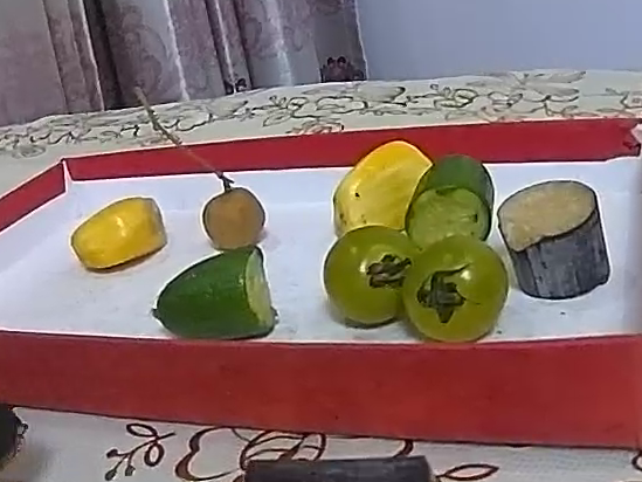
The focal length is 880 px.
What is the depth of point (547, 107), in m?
0.511
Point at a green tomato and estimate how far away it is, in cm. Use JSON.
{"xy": [451, 290], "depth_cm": 26.8}
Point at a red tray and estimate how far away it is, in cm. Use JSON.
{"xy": [2, 301], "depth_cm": 38.6}
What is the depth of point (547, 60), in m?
1.181
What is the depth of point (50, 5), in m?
0.949
